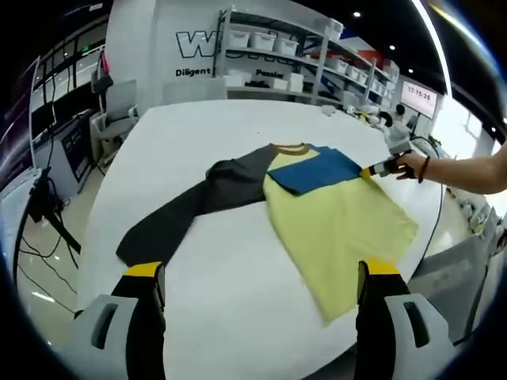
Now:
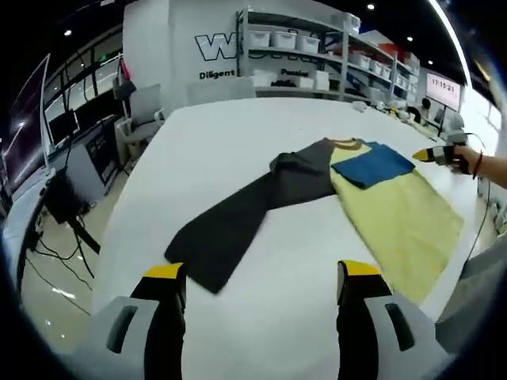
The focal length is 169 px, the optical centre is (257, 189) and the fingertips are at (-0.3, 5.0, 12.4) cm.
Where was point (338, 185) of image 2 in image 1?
[269, 192]
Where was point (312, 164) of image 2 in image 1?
[248, 171]
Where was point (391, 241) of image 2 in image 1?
[318, 250]
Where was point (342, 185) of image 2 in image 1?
[273, 192]
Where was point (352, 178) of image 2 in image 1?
[287, 185]
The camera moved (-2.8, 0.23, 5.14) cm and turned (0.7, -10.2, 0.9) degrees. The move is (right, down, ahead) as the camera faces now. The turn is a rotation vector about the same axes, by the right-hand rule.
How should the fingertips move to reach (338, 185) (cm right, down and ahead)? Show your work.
In image 1: (269, 192)
Lens distortion: too large to triangulate
Depth by eye ~ 27.1 cm
Right of the camera ~ 14.2 cm
Down from the camera ~ -0.8 cm
From the fingertips = (right, down, depth) - fingertips = (14.2, -0.8, 27.1) - (-0.3, 5.0, 12.4) = (14.5, -5.8, 14.7) cm
Would the fingertips close on that exact spot? no
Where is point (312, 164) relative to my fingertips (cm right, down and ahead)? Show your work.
In image 1: (248, 171)
Lens distortion: too large to triangulate
Depth by eye ~ 32.7 cm
Right of the camera ~ 11.2 cm
Down from the camera ~ -5.2 cm
From the fingertips = (right, down, depth) - fingertips = (11.2, -5.2, 32.7) - (-0.3, 5.0, 12.4) = (11.5, -10.2, 20.3) cm
Would the fingertips close on that exact spot? no
